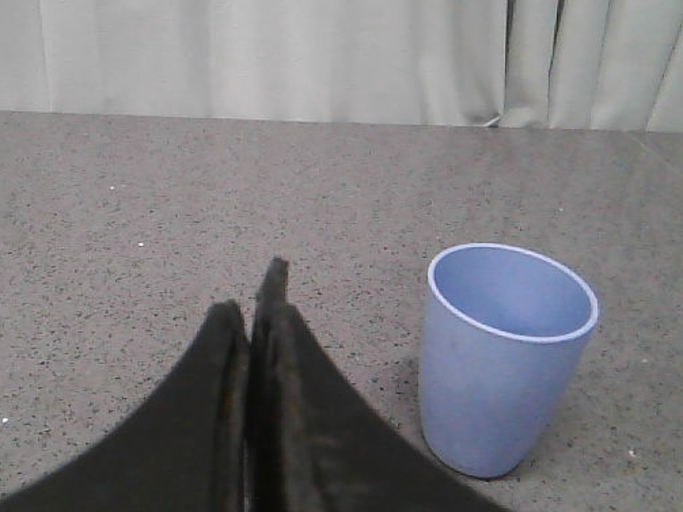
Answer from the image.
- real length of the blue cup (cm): 12.1
